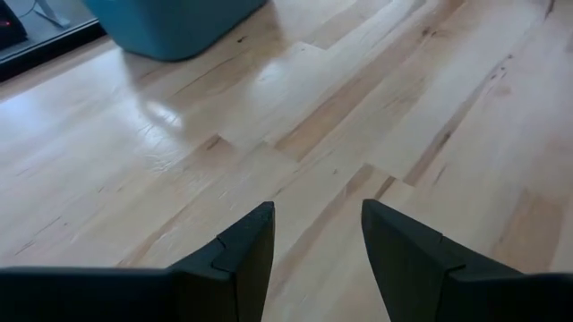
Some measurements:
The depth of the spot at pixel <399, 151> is 25 cm.
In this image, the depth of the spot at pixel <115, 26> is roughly 36 cm.
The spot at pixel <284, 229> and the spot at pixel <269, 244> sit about 13 cm from each other.
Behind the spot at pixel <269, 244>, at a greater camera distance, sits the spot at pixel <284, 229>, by 12 cm.
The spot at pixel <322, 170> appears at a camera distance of 25 cm.
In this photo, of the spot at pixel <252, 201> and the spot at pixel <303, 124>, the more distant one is the spot at pixel <303, 124>.
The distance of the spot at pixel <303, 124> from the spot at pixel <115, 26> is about 28 cm.
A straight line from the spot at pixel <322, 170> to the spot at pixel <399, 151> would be 7 cm long.
